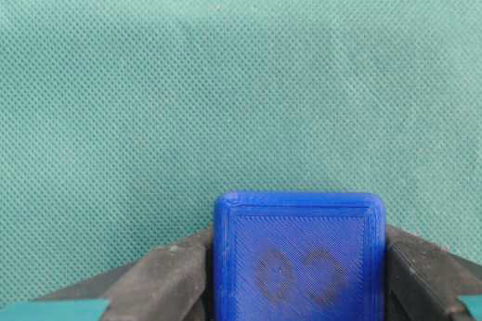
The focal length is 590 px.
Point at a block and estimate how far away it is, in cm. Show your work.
Pixel: (299, 273)
Edges: (212, 273), (382, 274)
Apparent size = sqrt((382 - 212)**2 + (274 - 273)**2) = 170 px
Physical size ~ 3.9 cm
Depth = focal length * physical size / apparent size = 590 * 3.9 / 170 = 13.5 cm
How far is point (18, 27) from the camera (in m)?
0.16
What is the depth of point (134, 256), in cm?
17.2
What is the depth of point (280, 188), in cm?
16.4
